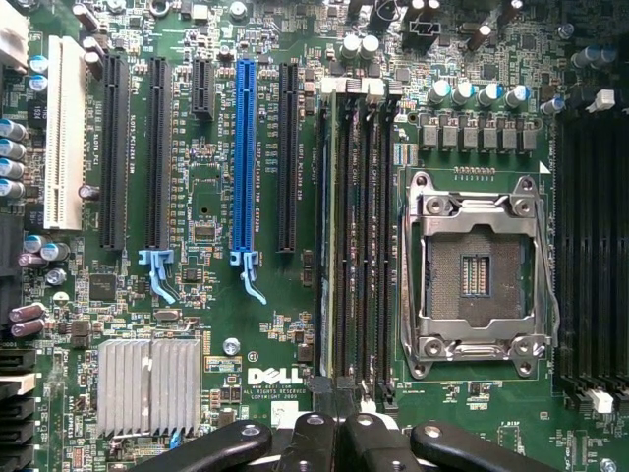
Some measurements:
Q1. Estimate the true distance between the point at <343, 226> and the empty metal processor socket at <479, 265>.
A1. 7.2 cm

Q2. please estimate depth for the finned heatsink at <147, 383>
A2. 17.9 cm

Q3. How far into the scene is the point at <576, 75>, counting from the camera?
A3. 20.4 cm

Q4. Check whether the distance from the camera to the empty metal processor socket at <479, 265> is below 40 cm.
A4. yep

Q5. How far is the point at <445, 416> from where the picture was taken?
A5. 19.6 cm

Q6. If you measured straight from the finned heatsink at <147, 383> to the ram at <332, 226> with a ruler, what would you get?
A6. 11.3 cm

